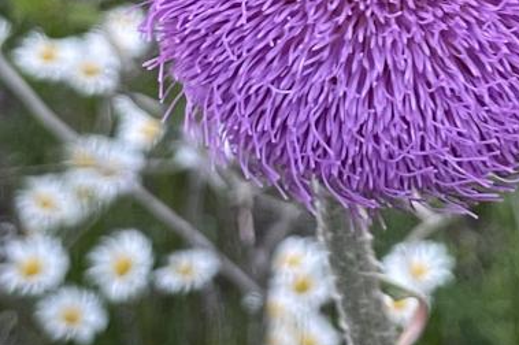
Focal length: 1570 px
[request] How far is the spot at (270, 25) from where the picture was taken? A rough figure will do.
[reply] about 7in
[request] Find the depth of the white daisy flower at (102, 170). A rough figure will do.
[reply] about 13in
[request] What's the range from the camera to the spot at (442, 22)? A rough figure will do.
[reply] about 7in
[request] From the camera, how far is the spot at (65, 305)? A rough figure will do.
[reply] about 13in
